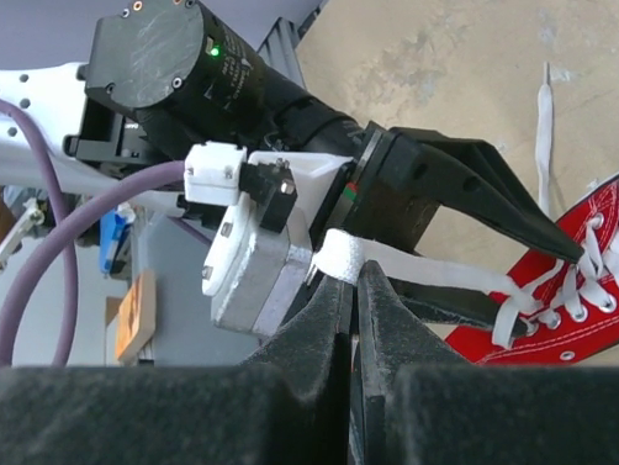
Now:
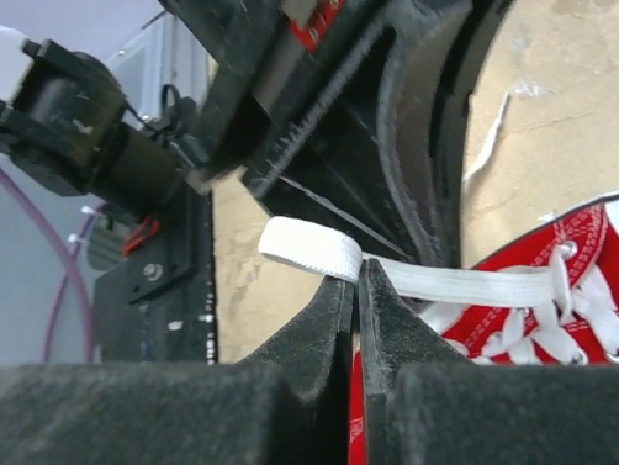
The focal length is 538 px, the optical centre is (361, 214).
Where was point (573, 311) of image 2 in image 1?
[605, 267]
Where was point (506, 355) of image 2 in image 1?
[563, 306]
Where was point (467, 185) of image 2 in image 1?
[529, 167]
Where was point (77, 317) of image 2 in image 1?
hidden
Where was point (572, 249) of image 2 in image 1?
[601, 219]
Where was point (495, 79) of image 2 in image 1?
[533, 72]
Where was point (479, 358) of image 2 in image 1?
[547, 310]
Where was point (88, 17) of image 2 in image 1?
hidden
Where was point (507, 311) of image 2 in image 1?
[565, 269]
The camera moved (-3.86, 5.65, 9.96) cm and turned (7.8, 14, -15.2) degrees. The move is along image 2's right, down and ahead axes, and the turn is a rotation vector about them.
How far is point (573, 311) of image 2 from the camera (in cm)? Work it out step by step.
In image 1: (605, 267)
Lens distortion: small
Corrected for the turn = (605, 267) rotated by (-7.8, -14, 15.2) degrees = (435, 379)
Parallax in x = 435 - 573 = -138 px
Pixels from centre = 435 - 361 = 74 px
Depth = (focal length * move right - pixels from centre * move ahead) / parallax = (538 * (-3.86) - 74 * 9.96) / (-138) = (-2076.68 - 737.04) / (-138) = -2813.72 / (-138) = 20.4 cm
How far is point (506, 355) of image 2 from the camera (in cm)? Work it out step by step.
In image 1: (563, 306)
Lens distortion: small
Corrected for the turn = (563, 306) rotated by (-7.8, -14, 15.2) degrees = (389, 409)
Parallax in x = 389 - 506 = -117 px
Pixels from centre = 389 - 361 = 28 px
Depth = (focal length * move right - pixels from centre * move ahead) / parallax = (538 * (-3.86) - 28 * 9.96) / (-117) = (-2076.68 - 278.88) / (-117) = -2355.56 / (-117) = 20.1 cm
